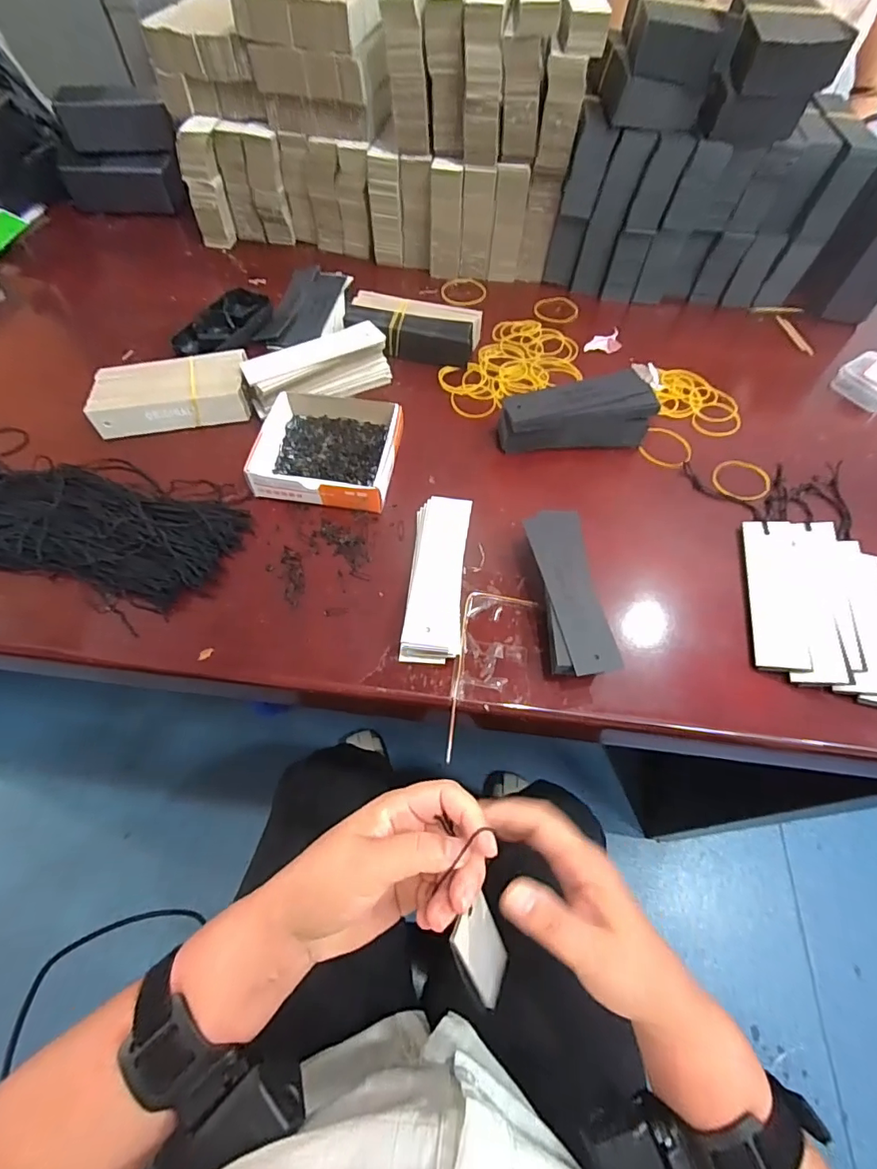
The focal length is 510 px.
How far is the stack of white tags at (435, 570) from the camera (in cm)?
37.4
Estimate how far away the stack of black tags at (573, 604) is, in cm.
36.8
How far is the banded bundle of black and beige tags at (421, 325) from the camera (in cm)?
51.4
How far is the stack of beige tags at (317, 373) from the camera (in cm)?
47.1
